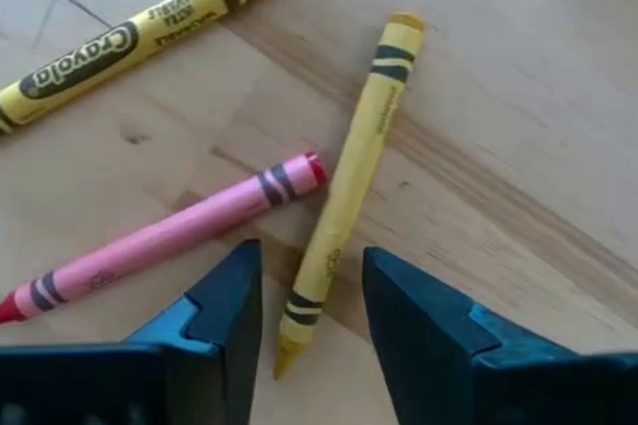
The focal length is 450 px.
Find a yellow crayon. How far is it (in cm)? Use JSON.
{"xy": [345, 193], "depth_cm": 10.4}
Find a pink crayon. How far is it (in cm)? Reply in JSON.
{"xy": [153, 244], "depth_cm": 10.3}
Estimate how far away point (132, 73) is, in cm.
10.1
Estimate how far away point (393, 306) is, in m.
0.086
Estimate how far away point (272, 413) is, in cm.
11.6
